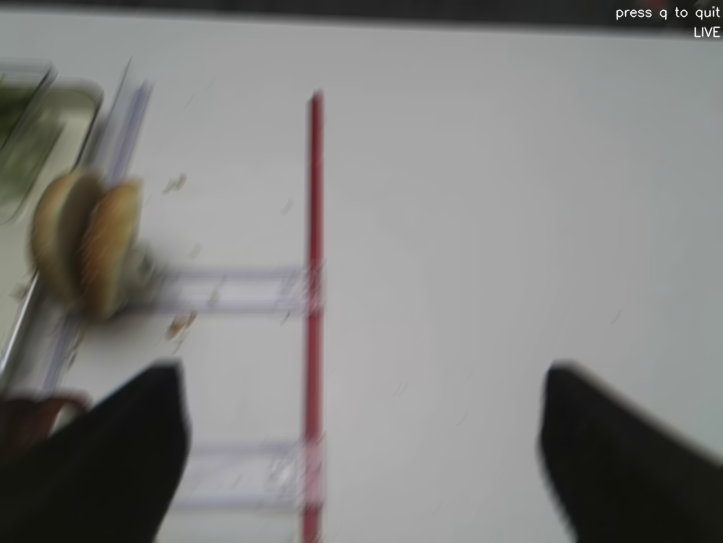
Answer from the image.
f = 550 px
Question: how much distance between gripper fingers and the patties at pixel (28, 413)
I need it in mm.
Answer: 250mm

